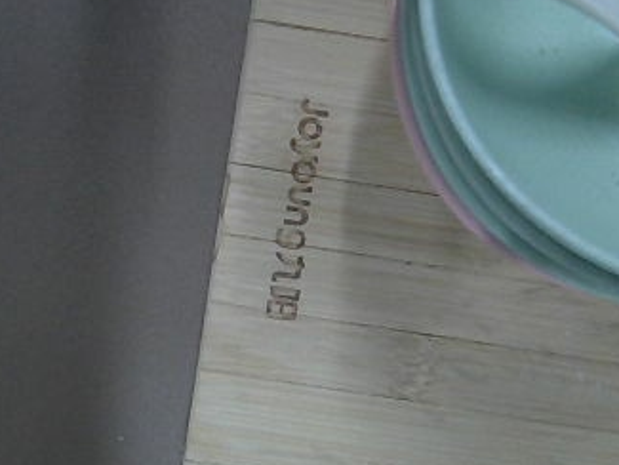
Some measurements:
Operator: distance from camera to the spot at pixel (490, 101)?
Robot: Around 0.221 meters
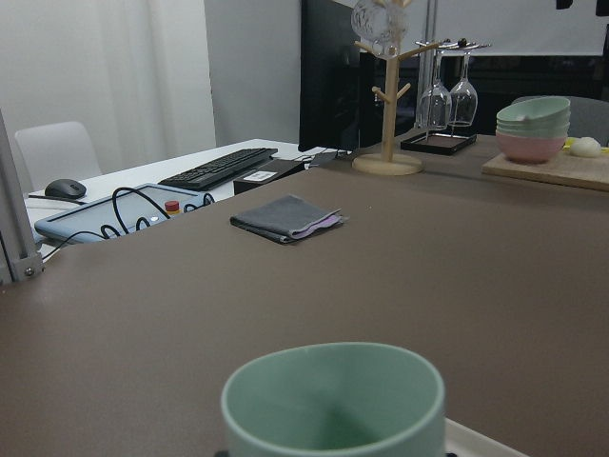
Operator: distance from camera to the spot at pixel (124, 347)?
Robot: Around 0.380 meters
